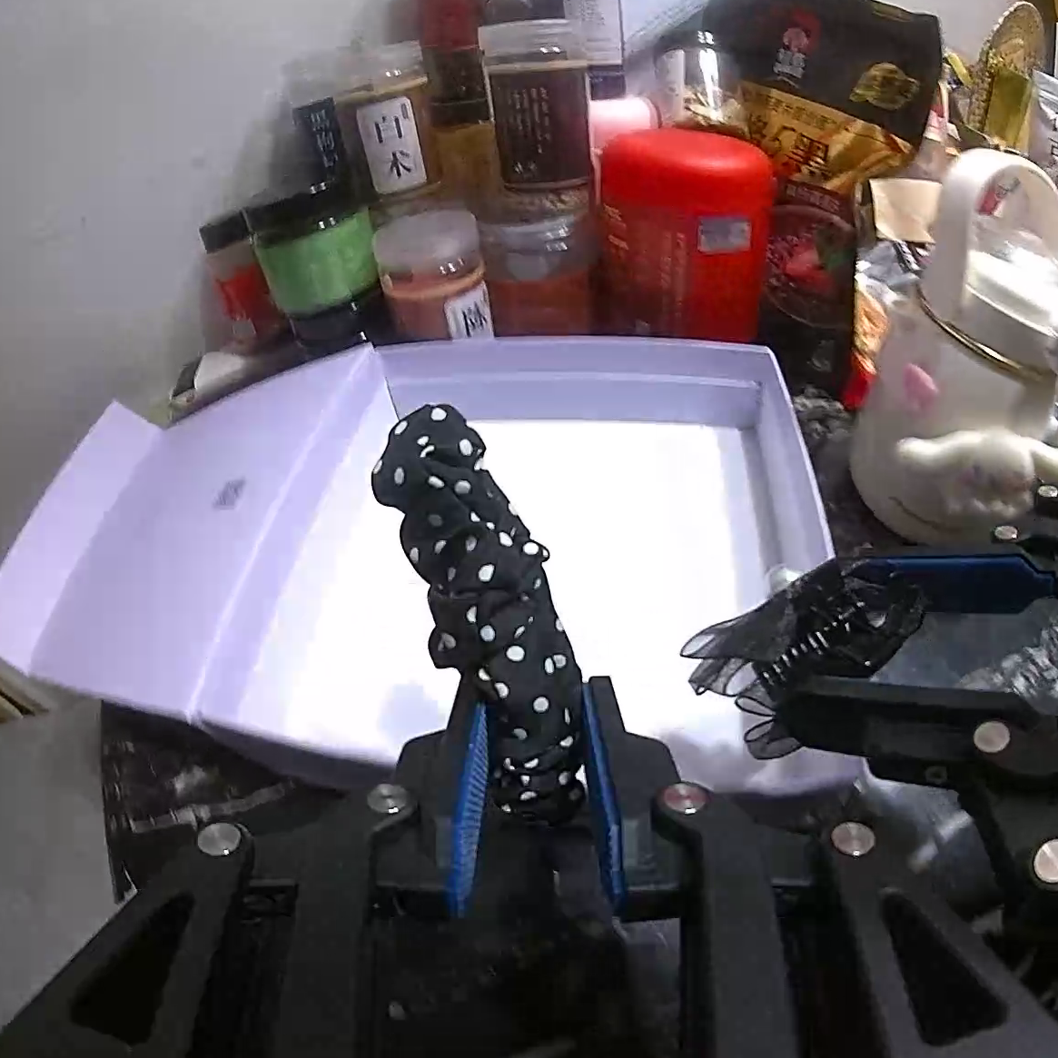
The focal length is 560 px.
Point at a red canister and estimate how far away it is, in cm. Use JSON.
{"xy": [682, 223], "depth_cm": 24.6}
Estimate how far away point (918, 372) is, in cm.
18.7
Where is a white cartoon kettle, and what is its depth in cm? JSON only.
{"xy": [964, 414], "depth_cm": 17.6}
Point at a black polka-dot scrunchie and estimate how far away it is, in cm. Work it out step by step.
Pixel: (478, 596)
Edge pixels: (430, 636), (550, 594)
Size in the image = √((550 - 430)² + (636 - 594)²) = 127 px
Physical size ≈ 2.6 cm
Depth = focal length × physical size / size in the image = 560 × 2.6 / 127 = 11.5 cm
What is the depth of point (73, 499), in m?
0.30
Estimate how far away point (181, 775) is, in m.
0.21
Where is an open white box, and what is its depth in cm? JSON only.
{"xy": [777, 432], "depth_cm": 25.6}
